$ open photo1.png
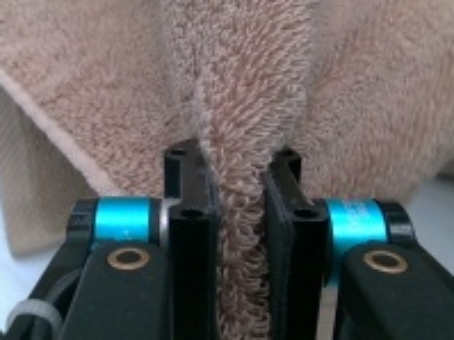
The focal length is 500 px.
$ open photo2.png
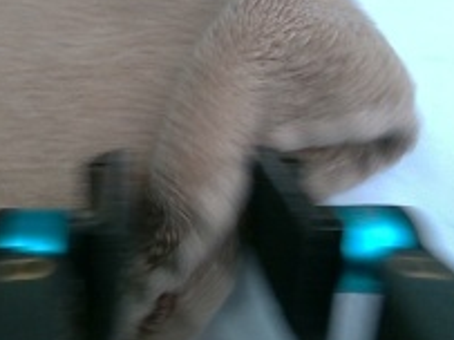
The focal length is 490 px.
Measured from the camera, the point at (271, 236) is 3.3 inches away.
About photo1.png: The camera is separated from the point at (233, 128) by 4.1 inches.
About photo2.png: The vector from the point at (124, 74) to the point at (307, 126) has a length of 1.7 inches.
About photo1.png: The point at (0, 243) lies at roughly 7.9 inches from the camera.
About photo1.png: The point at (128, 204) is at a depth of 3.4 inches.
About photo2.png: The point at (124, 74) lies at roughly 4.3 inches from the camera.
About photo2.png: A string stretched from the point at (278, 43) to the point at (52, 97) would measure 2.0 inches.
